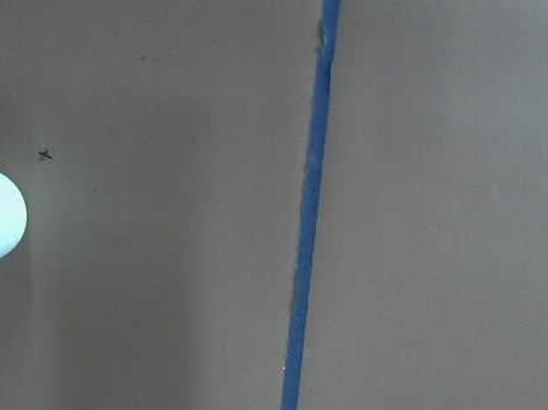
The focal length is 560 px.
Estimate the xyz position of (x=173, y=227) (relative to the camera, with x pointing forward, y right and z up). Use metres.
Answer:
(0.339, -0.062, -0.014)

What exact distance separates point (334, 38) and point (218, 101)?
0.256 feet

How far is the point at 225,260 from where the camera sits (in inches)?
13.42

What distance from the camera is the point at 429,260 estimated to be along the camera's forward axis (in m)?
0.343

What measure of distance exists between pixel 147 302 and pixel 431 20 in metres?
0.239

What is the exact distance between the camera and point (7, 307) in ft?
1.113

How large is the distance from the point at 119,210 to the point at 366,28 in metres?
0.183

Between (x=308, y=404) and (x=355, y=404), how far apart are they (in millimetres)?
29

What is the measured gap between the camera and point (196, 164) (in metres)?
0.338

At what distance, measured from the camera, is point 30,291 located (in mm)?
339

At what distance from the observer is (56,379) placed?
0.342 meters

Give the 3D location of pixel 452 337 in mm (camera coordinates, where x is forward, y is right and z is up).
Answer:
(346, 108, -81)

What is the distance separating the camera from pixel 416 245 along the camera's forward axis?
13.49 inches

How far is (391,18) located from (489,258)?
15.4cm

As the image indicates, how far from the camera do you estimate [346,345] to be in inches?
13.56

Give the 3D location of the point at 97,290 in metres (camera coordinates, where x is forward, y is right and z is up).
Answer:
(0.340, -0.109, -0.053)

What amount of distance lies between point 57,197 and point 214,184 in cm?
9.7

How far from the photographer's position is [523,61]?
33.9 cm
